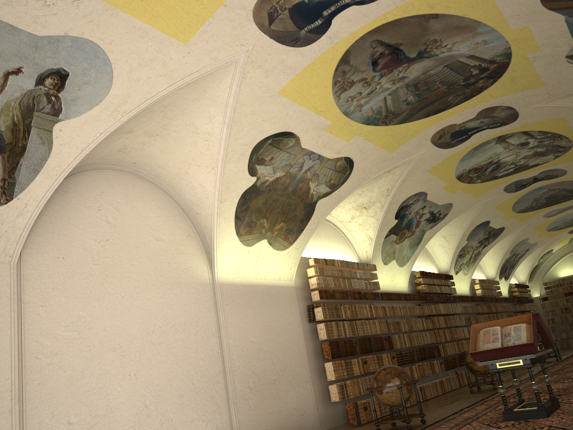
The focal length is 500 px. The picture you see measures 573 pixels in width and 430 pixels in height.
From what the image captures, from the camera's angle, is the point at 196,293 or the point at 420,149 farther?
the point at 420,149

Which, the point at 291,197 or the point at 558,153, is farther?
the point at 558,153

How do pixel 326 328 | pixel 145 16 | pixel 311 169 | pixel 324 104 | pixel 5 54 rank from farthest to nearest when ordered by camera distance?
pixel 326 328, pixel 311 169, pixel 324 104, pixel 145 16, pixel 5 54

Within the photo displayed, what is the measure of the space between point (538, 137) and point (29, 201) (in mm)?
14582

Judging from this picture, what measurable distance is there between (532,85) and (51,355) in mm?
12030

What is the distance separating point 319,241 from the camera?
16.6m

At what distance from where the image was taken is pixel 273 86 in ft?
33.2

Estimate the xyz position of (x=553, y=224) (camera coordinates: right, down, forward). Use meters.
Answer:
(15.90, -0.04, 29.52)

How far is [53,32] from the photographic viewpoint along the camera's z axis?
7250mm

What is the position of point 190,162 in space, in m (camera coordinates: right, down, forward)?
(-2.16, -1.41, 11.15)

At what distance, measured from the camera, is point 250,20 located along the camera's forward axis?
332 inches

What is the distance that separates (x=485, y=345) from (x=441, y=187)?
29.6 ft

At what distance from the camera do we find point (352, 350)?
14827 mm

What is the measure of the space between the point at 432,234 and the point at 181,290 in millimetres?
13002

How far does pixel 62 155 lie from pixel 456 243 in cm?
1928

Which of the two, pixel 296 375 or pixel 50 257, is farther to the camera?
pixel 296 375

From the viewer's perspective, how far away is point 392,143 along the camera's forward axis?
13964 mm

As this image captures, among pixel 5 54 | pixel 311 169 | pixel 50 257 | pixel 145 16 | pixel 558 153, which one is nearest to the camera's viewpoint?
pixel 5 54

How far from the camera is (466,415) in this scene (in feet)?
37.9

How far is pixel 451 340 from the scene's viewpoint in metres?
21.3

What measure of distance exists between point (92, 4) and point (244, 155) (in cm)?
482

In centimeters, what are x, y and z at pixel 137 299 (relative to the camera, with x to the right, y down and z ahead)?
(-307, 155, 1025)

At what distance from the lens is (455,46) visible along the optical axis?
1020 cm
